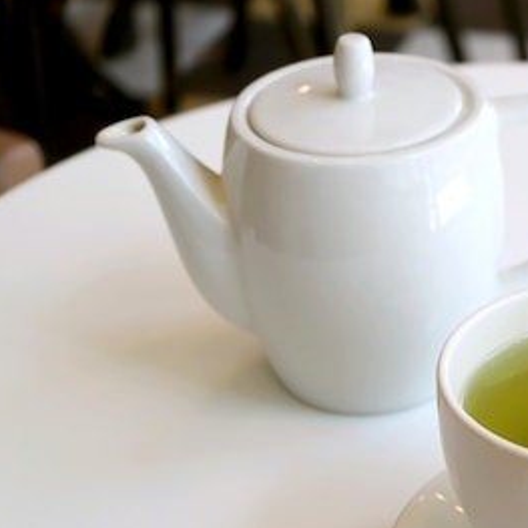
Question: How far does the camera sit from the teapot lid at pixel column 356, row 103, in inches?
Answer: 31.4

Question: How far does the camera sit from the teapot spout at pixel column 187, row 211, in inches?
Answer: 32.2

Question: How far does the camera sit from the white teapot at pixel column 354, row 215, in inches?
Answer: 30.8

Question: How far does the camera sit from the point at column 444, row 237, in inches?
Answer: 31.4

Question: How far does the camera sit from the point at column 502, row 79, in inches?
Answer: 41.4

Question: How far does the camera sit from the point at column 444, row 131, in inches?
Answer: 31.1

